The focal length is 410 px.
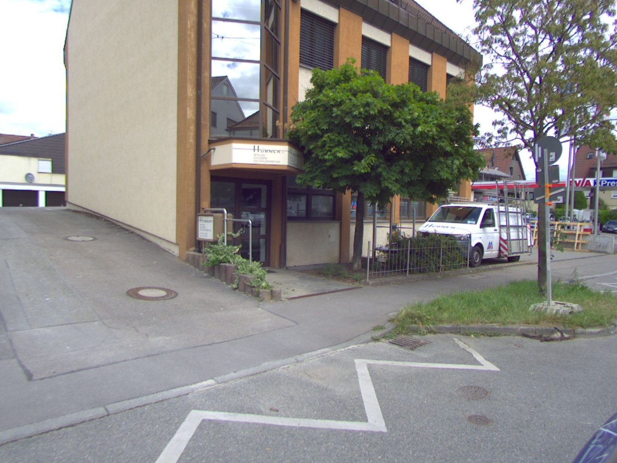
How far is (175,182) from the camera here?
29.8 ft

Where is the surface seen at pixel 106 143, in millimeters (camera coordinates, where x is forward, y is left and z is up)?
(12571, 6332, 2649)

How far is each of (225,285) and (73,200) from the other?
38.1 feet

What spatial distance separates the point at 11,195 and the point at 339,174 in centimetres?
3221

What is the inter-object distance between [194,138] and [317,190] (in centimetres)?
416

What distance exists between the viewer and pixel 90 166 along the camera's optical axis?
13.9 metres

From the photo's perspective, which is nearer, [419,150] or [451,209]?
[419,150]

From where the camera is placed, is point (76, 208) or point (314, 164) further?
point (76, 208)

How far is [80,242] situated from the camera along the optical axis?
9.16 metres

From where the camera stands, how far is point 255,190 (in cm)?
1138

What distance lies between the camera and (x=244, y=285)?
285 inches

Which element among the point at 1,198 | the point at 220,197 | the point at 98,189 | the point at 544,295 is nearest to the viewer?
the point at 544,295

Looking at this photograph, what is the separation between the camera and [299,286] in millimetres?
8128

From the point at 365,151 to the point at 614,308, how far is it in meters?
4.71

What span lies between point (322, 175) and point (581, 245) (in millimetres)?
21207

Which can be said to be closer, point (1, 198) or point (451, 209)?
point (451, 209)

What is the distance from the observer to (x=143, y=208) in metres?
10.5

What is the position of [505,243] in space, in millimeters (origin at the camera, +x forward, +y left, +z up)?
(13772, -6320, -364)

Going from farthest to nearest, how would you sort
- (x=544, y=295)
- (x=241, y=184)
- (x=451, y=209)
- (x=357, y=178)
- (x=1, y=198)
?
(x=1, y=198)
(x=451, y=209)
(x=241, y=184)
(x=357, y=178)
(x=544, y=295)

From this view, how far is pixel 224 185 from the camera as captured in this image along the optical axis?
38.5 feet

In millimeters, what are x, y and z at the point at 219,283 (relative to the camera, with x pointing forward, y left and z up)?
(7554, 1651, -912)

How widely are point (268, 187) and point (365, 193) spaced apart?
3.04 meters

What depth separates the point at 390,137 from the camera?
792 cm
